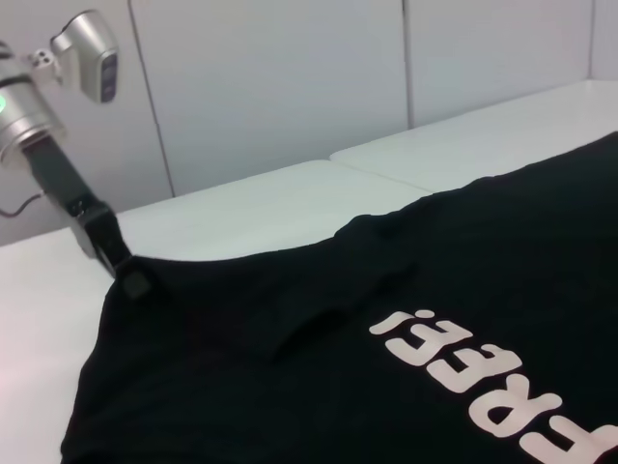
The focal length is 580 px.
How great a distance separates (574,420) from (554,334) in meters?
0.083

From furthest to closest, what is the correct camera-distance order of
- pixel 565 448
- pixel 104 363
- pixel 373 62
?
pixel 373 62
pixel 104 363
pixel 565 448

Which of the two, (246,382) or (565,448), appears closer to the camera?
(565,448)

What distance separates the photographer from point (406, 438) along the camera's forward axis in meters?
0.315

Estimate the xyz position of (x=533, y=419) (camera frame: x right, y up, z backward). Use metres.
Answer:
(0.116, -0.099, -0.314)

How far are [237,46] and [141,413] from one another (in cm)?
61.7

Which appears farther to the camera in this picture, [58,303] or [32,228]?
[32,228]

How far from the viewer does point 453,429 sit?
316 millimetres

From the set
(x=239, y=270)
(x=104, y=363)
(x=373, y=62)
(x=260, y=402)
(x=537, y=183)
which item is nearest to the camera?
(x=260, y=402)

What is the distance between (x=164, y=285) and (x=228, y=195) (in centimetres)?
27.2

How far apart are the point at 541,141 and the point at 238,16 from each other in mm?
455

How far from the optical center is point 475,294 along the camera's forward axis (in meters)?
0.448

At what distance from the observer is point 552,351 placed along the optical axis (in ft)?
1.206

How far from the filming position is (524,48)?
104.5 cm

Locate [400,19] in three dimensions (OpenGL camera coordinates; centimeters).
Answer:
(13.6, 33.8, -93.4)

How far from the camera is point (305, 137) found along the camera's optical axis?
0.939 metres

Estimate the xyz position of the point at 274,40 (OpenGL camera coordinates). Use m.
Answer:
(-0.059, 0.285, -0.868)

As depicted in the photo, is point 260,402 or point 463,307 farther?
point 463,307

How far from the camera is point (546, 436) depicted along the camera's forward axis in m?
0.301

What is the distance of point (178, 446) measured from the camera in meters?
0.334

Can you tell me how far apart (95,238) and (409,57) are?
0.669 meters

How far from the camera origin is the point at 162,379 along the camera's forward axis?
39.6 cm

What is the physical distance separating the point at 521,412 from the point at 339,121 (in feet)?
2.281
